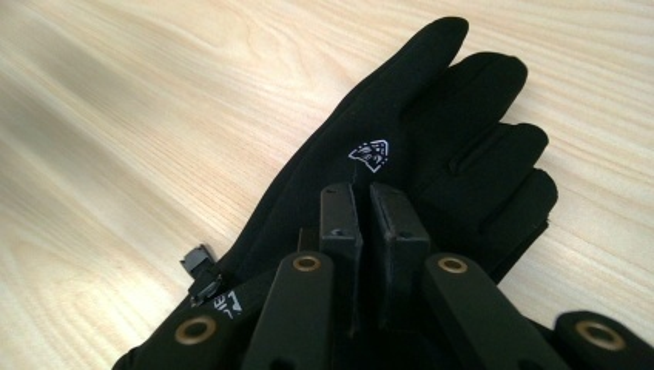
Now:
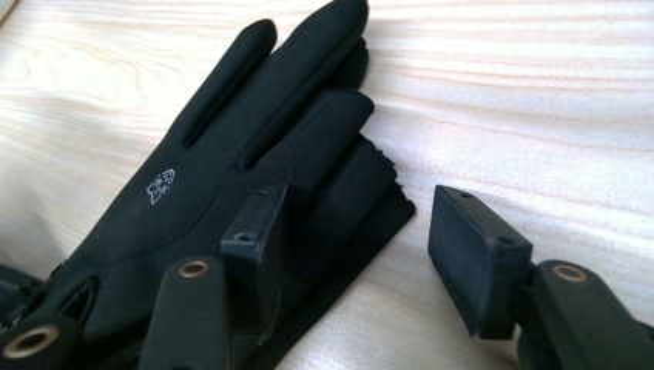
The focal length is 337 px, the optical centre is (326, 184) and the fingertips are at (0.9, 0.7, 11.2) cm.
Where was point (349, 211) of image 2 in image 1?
[476, 213]
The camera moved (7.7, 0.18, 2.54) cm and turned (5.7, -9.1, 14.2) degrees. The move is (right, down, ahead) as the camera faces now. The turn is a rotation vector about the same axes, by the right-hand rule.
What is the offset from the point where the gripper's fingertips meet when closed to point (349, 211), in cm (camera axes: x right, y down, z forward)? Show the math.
Same point in image 1: (476, 213)
Lens distortion: small
Without the rotation = (476, 213) rotated by (-5.7, 9.1, -14.2) degrees = (554, 202)
Parallax in x = 554 - 349 = 205 px
Pixels from centre = 554 - 326 = 228 px
Depth = (focal length × move right - pixels from centre × move ahead) / parallax = (337 × 7.7 - 228 × 2.54) / 205 = (2594.9 - 579.12) / 205 = 2015.78 / 205 = 9.8 cm
Right of the camera = (x - centre x) × depth / focal length = (349 - 326) × 9.8 / 337 = 0.7 cm
Down from the camera = (y - centre y) × depth / focal length = (211 - 184) × 9.8 / 337 = 0.8 cm
From the fingertips = (right, down, depth) - fingertips = (0.7, 0.8, 9.8) - (0.9, 0.7, 11.2) = (-0.2, 0.1, -1.4) cm
Between the fingers? yes
